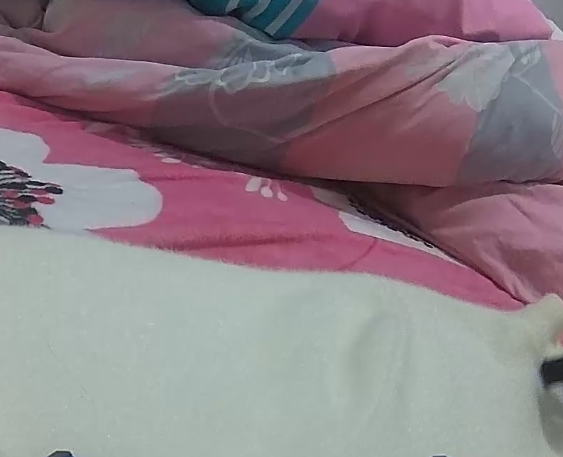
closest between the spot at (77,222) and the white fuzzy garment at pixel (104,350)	the white fuzzy garment at pixel (104,350)
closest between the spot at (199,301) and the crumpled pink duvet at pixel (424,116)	the spot at (199,301)
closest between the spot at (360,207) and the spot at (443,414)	the spot at (443,414)
